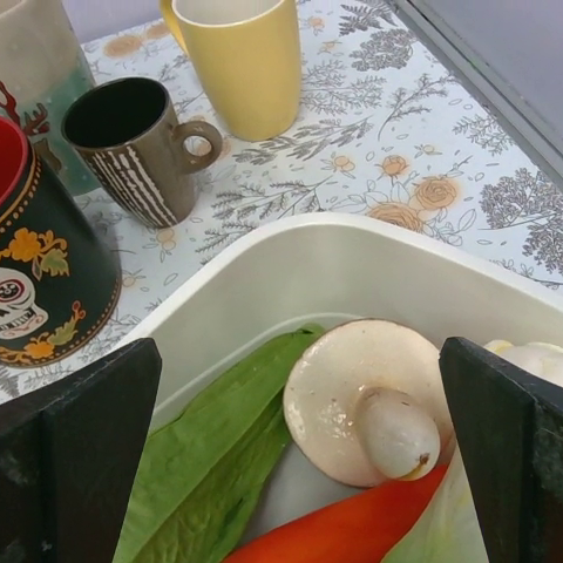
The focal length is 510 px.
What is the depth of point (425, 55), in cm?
43.2
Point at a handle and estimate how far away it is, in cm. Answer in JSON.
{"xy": [202, 129], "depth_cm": 30.1}
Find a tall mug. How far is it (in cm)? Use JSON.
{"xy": [236, 35], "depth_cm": 31.4}
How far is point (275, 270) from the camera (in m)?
0.252
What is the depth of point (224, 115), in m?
0.389
